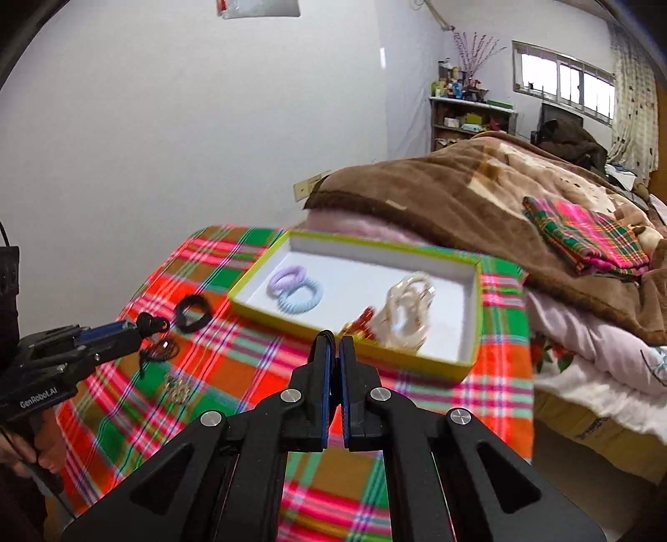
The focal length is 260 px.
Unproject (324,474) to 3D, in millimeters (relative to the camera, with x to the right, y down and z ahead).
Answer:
(-6, 159, 165)

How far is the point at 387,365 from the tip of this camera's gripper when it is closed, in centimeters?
12.9

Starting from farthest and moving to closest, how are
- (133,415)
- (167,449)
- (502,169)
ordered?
(502,169), (133,415), (167,449)

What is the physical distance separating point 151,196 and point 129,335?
0.839 metres

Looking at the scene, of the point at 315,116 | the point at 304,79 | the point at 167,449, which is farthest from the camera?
the point at 315,116

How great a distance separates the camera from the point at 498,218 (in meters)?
0.473

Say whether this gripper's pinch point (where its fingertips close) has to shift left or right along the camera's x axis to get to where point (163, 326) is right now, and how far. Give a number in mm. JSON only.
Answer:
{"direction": "left", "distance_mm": 124}

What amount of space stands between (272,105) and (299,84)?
187mm

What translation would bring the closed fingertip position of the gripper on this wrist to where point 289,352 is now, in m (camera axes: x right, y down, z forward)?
(-0.046, 0.040, 0.132)

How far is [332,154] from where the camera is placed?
1258 mm

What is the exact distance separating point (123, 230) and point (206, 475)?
983mm

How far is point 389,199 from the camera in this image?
0.457m

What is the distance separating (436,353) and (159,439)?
0.307 meters

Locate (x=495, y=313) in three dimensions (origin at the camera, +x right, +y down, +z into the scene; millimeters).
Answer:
(195, 39, 258)

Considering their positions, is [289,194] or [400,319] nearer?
[400,319]

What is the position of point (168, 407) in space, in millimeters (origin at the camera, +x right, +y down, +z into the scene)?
(-180, 141, 215)

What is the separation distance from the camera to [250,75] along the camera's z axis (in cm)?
75.0

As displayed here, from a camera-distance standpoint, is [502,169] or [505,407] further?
[502,169]

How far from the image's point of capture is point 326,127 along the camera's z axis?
1149 mm

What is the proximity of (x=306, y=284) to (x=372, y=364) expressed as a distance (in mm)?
138

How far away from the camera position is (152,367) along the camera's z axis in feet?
0.837

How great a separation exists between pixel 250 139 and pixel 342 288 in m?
0.906

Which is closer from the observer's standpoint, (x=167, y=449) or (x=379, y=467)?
(x=167, y=449)

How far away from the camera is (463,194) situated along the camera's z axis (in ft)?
1.654

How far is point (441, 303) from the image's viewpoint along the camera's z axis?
0.284 metres

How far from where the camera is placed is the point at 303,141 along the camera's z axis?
3.605ft

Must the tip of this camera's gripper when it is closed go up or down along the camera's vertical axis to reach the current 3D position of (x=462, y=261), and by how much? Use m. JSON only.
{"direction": "up", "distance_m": 0.060}
